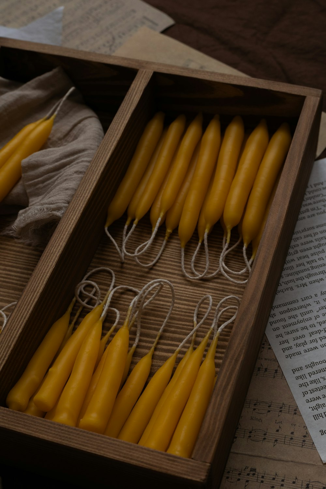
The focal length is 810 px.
[request] What depth does the camera see the cotton candle wick at (58, 104) at?
A: 697 mm
B: 400 mm
[reply] A
[request] Which is nearer in depth, the yellow beeswax candle at (200, 181) or the wooden box side wall at (260, 293)?
A: the yellow beeswax candle
B: the wooden box side wall
[reply] B
[request] What distance is there between the cotton candle wick at (58, 104) and the wooden box side wall at (260, 293)?
A: 75 mm
B: 520 mm
C: 143 mm
D: 273 mm
[reply] D
[request] What is the longest measurement of the yellow beeswax candle at (200, 181)?
A: 194 mm
B: 107 mm
C: 60 mm
D: 349 mm
[reply] B
